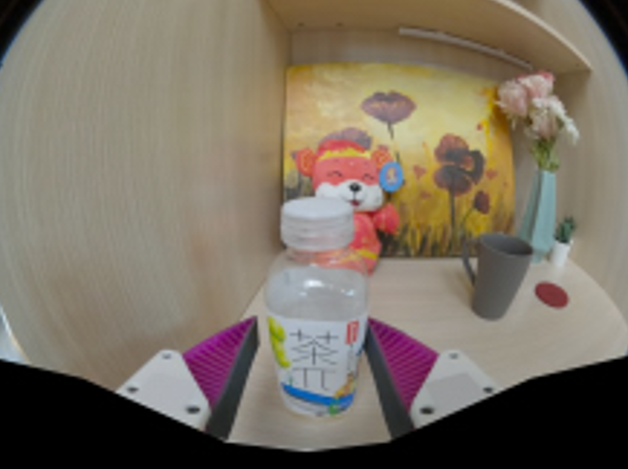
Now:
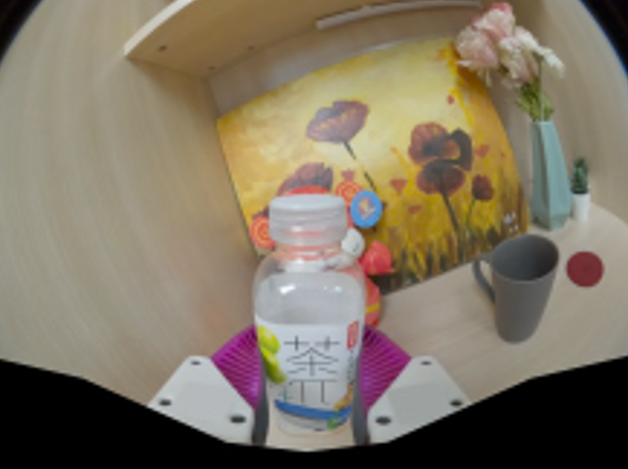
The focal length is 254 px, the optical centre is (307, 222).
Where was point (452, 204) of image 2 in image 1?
[456, 203]
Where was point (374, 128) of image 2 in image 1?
[415, 123]
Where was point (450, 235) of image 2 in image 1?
[446, 227]
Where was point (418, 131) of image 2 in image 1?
[446, 139]
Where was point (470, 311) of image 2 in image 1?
[449, 288]
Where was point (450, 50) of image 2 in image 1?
[492, 91]
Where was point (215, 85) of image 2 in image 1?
[296, 40]
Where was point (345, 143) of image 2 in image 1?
[389, 124]
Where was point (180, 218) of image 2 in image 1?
[250, 120]
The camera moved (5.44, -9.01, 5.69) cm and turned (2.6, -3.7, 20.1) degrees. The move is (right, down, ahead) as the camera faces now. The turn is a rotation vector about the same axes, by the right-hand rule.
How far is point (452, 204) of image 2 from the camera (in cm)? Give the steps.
In image 1: (456, 203)
Lens distortion: too large to triangulate
Depth ≈ 36.1 cm
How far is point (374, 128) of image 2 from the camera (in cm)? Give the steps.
In image 1: (415, 123)
Lens distortion: too large to triangulate
Depth ≈ 37.7 cm
